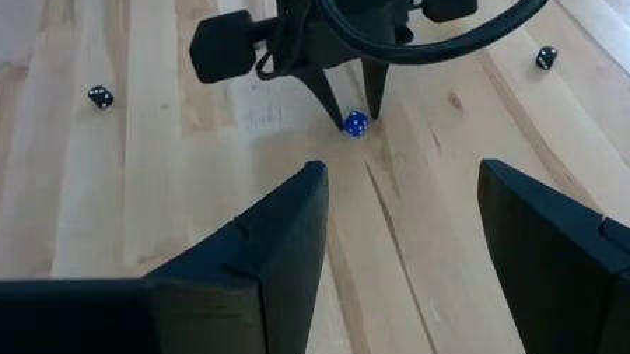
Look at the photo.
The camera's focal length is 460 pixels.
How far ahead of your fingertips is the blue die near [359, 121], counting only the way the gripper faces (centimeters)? 22.7 cm
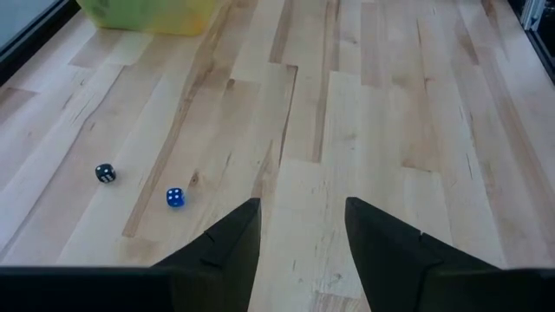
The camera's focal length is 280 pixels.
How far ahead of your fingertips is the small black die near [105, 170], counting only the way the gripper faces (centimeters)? 15.7 cm
